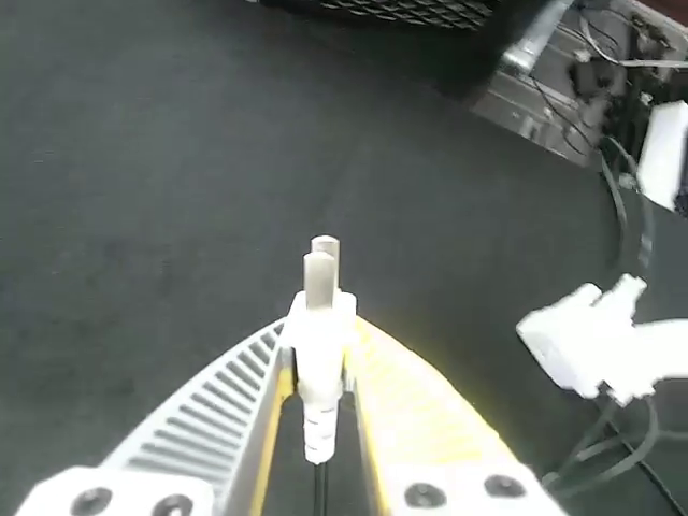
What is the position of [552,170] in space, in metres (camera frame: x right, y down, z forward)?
(0.160, -0.060, 0.359)

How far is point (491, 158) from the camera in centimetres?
35.1

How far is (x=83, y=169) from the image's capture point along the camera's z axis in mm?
297

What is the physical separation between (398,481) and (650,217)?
1.220 ft

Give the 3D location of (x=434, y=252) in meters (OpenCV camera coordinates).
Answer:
(0.067, 0.000, 0.323)

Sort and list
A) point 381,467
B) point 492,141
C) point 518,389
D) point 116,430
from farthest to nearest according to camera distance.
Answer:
1. point 492,141
2. point 518,389
3. point 116,430
4. point 381,467

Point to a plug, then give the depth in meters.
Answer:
[323,312], 0.117 meters

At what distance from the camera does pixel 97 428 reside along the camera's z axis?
0.261 metres

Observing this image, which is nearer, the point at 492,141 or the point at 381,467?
the point at 381,467

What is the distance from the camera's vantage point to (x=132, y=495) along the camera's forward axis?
7.3cm

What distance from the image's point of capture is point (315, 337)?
4.55 inches

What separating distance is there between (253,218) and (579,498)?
10.31 inches

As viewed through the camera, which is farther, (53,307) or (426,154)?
(426,154)

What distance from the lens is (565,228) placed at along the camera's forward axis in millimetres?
347

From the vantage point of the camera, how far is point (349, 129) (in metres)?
0.337

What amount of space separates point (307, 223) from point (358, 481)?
0.155 meters

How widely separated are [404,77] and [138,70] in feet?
0.601

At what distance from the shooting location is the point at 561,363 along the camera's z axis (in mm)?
293
